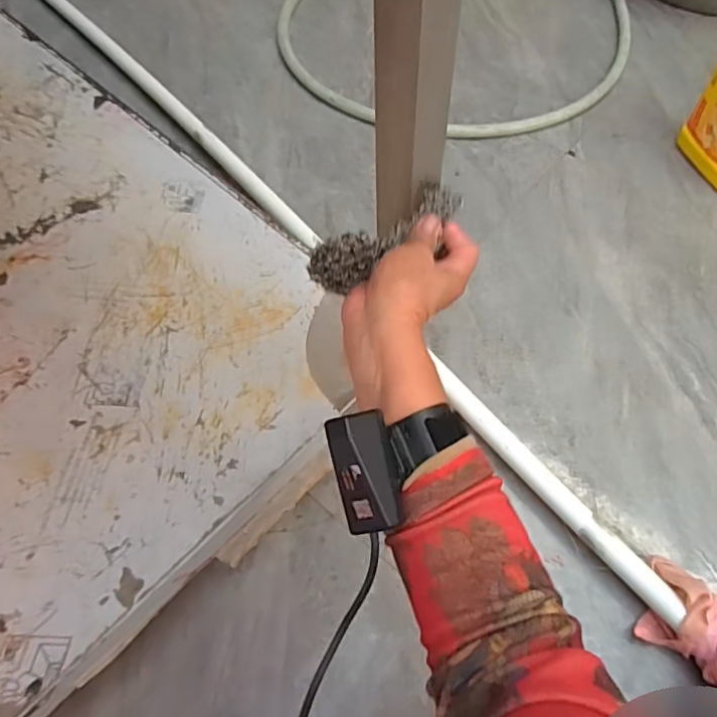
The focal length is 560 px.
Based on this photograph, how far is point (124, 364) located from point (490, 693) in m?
0.519

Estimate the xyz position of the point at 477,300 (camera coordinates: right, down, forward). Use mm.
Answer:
(198, -97, 903)

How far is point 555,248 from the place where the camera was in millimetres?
961

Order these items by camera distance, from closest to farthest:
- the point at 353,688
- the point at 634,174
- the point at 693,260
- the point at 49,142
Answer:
the point at 353,688
the point at 49,142
the point at 693,260
the point at 634,174

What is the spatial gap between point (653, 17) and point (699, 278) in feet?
3.040

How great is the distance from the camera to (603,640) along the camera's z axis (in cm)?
66.6

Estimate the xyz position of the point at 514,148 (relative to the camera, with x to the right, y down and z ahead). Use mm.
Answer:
(324, -433, 1101)

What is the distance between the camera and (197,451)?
60.3cm

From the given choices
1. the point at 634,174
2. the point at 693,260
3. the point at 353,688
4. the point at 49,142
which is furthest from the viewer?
the point at 634,174

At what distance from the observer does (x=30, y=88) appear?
903mm

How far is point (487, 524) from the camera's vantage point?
13.13 inches

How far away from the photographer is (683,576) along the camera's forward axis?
650mm

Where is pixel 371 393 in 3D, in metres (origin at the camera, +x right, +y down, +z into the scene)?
(0.011, 0.023, 0.383)

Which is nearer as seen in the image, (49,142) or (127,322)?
(127,322)

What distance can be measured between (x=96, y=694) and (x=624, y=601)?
24.09 inches

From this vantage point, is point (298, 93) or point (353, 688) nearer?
point (353, 688)

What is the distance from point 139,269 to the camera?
718 millimetres

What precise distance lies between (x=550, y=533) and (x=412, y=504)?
1.509 feet

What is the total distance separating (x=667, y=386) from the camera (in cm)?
82.6

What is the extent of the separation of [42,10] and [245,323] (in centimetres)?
119.2

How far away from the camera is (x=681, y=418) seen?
0.803 metres

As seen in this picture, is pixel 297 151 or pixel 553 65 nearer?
pixel 297 151

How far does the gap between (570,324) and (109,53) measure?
44.84 inches
